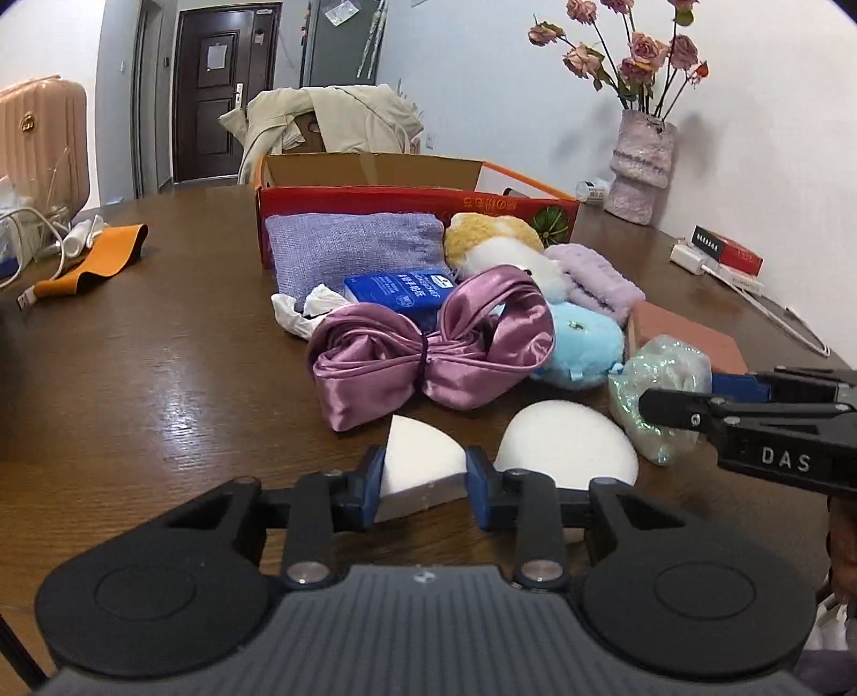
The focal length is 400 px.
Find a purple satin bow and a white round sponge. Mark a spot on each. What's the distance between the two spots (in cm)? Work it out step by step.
Purple satin bow: pixel (429, 343), depth ≈ 20.1 cm
White round sponge: pixel (568, 445), depth ≈ 15.2 cm
Gap in the image plane ≈ 7.0 cm
Depth gap = 20.1 − 15.2 = 4.9 cm
Straight-line distance = √(gap in the image plane² + depth gap²) = √(7.0² + 4.9²) = 8.5 cm
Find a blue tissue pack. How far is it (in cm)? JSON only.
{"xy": [402, 289], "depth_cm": 25.3}
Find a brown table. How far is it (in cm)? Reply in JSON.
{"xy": [161, 375], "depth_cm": 19.7}
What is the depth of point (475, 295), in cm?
19.1
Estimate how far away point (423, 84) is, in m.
1.789
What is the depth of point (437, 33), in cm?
155.1
